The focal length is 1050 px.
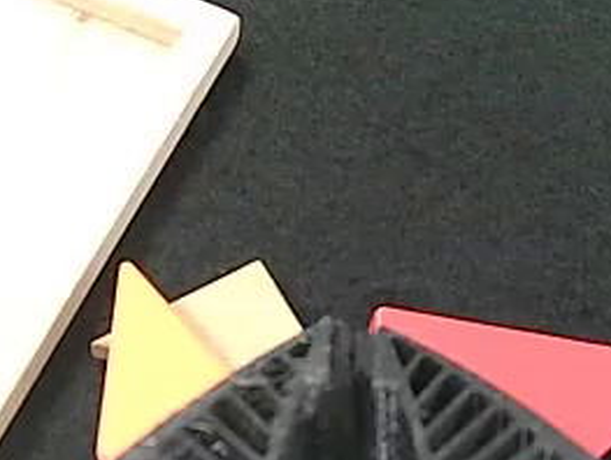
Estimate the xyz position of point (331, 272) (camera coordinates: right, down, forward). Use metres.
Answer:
(0.005, 0.009, 0.211)

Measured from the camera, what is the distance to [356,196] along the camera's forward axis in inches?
8.67

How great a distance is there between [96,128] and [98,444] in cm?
6.4

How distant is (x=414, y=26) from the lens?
0.246 metres

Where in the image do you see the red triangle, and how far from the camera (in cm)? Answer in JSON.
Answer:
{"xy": [561, 382], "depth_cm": 20.2}

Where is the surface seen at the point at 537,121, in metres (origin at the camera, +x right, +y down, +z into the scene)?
(0.053, -0.025, 0.237)

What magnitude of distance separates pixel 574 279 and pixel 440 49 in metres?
0.064

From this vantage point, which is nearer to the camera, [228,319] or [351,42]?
[228,319]

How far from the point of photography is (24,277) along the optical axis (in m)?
0.198

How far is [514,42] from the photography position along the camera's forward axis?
248mm

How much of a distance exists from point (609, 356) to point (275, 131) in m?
0.084

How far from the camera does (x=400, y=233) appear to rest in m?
0.217

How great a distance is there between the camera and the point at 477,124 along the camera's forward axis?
23.4 centimetres

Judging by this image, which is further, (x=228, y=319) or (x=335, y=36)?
(x=335, y=36)

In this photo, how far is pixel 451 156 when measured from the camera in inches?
9.00

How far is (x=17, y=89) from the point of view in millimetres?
220

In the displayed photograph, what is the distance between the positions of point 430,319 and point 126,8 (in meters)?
0.093
